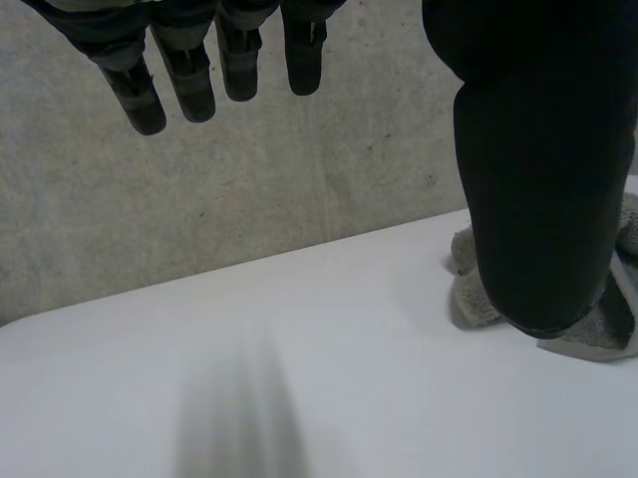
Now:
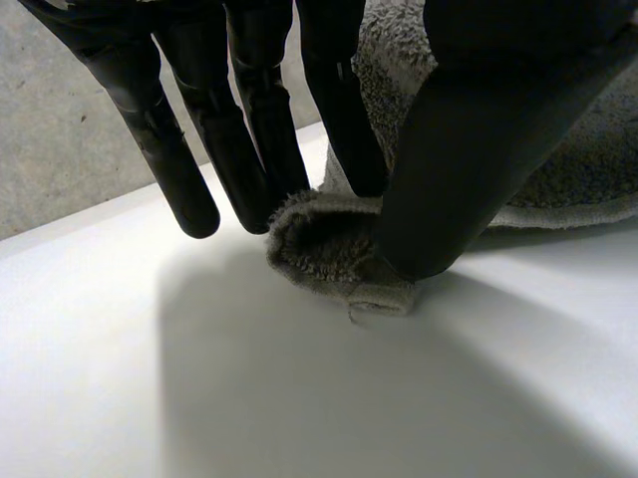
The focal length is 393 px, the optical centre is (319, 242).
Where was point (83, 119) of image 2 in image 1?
[201, 215]
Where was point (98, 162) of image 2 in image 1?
[204, 245]
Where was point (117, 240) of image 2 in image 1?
[220, 317]
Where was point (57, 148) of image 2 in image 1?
[180, 233]
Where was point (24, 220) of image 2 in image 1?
[147, 278]
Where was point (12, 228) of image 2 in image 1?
[138, 283]
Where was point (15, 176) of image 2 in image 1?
[149, 249]
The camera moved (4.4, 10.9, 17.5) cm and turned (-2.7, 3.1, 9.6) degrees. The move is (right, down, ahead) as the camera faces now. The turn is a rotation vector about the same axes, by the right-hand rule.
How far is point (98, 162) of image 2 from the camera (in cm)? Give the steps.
Match in image 1: (204, 245)
Lens distortion: small
With the camera's turn undone = (204, 245) rotated by (2.7, -3.1, -9.6) degrees = (181, 248)
Shift in y = 248 - 162 = 86 px
Pixels from centre = 248 - 242 = 6 px
Depth = (focal length * move down - pixels from centre * move ahead) / shift = (393 * 10.9 - 6 * 17.5) / 86 = (4283.7 - 105) / 86 = 4178.7 / 86 = 48.6 cm
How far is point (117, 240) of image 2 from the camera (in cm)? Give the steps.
Match in image 1: (220, 317)
Lens distortion: small
With the camera's turn undone = (220, 317) rotated by (2.7, -3.1, -9.6) degrees = (211, 316)
Shift in x = 211 - 117 = 94 px
Pixels from centre = 211 - 319 = -108 px
Depth = (focal length * move right - pixels from centre * move ahead) / shift = (393 * 4.4 - (-108) * 17.5) / 94 = (1729.2 - (-1890)) / 94 = 3619.2 / 94 = 38.5 cm
